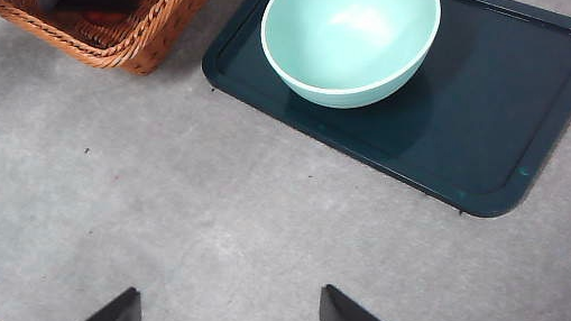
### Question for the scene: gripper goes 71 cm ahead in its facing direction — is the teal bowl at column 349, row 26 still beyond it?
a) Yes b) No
b) No

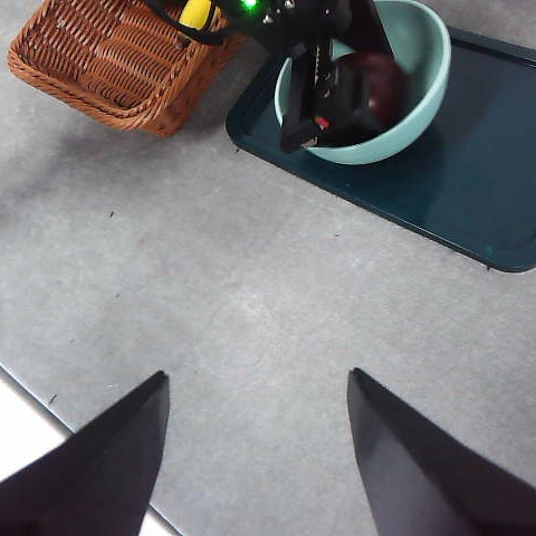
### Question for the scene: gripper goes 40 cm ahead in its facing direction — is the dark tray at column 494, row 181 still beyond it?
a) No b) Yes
a) No

